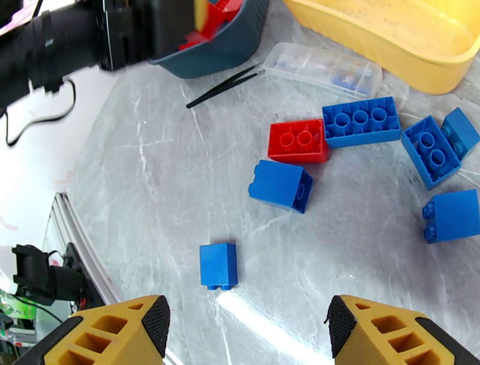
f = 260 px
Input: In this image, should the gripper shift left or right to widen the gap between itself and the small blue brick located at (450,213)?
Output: left
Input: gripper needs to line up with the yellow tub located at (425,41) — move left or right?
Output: right
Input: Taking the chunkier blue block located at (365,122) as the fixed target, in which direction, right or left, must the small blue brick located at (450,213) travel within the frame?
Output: left
